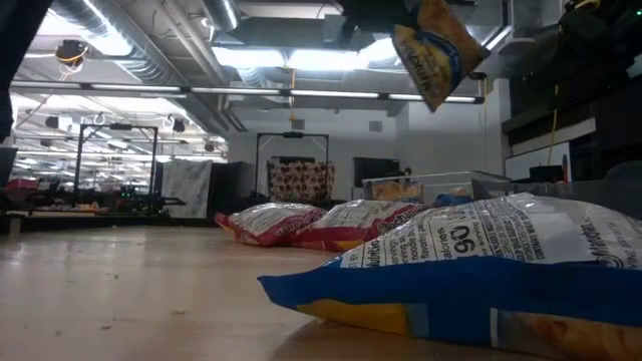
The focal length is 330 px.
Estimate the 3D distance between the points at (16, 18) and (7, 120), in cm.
12.1
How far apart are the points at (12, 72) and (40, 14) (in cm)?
8.1
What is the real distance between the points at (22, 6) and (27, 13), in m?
0.010
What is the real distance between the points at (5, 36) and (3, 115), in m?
0.092
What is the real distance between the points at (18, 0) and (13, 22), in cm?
2.6
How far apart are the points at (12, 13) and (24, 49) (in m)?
0.043
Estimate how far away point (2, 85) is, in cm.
39.5
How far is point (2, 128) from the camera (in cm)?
39.9
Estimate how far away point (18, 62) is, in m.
0.404
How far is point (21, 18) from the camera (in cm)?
38.8
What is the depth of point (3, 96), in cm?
39.8
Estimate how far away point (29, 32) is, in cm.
40.4
